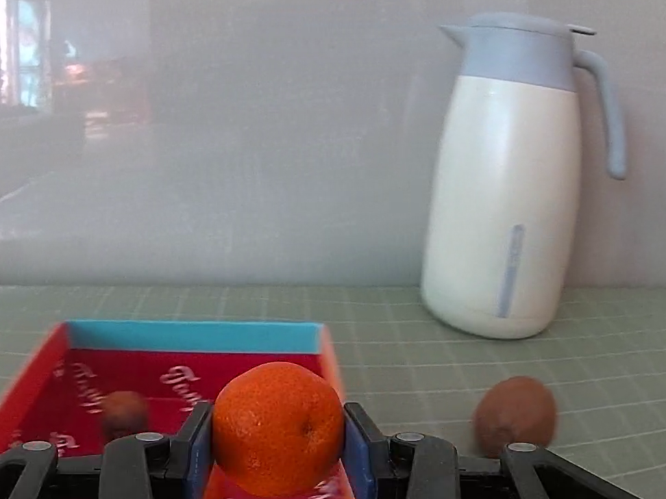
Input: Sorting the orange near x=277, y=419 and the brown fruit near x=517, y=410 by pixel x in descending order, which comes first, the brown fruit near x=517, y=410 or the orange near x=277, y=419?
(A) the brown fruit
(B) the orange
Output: (A)
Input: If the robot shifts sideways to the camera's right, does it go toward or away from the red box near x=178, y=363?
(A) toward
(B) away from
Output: (B)
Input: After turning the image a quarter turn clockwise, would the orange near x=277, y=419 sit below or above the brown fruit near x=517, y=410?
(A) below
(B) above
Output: (B)
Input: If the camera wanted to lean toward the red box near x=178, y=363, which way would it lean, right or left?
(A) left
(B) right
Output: (A)
